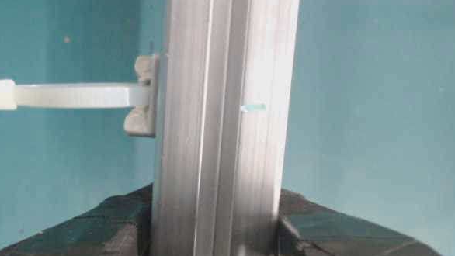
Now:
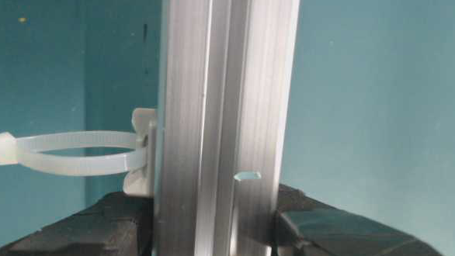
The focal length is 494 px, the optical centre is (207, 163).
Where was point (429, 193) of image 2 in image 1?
[357, 169]
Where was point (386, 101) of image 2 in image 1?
[321, 105]
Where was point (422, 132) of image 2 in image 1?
[348, 126]
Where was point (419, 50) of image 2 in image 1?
[341, 71]
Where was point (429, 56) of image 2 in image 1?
[348, 75]
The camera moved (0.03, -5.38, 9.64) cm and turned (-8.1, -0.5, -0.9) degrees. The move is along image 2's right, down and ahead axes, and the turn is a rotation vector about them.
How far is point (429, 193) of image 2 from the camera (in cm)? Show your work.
Match in image 1: (357, 169)
Lens distortion: small
With the camera's turn undone = (357, 169) rotated by (8.1, 0.5, 0.9) degrees = (363, 101)
Parallax in y = 101 - 193 = -92 px
Pixels from centre = 101 - 163 = -62 px
Depth = (focal length * move down - pixels from centre * move ahead) / parallax = (494 * (-5.38) - (-62) * 9.64) / (-92) = (-2657.72 - (-597.68)) / (-92) = -2060.04 / (-92) = 22.4 cm
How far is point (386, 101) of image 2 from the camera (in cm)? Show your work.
Match in image 1: (321, 105)
Lens distortion: small
With the camera's turn undone = (321, 105) rotated by (8.1, 0.5, 0.9) degrees = (330, 34)
Parallax in y = 34 - 101 = -67 px
Pixels from centre = 34 - 163 = -129 px
Depth = (focal length * move down - pixels from centre * move ahead) / parallax = (494 * (-5.38) - (-129) * 9.64) / (-67) = (-2657.72 - (-1243.56)) / (-67) = -1414.16 / (-67) = 21.1 cm
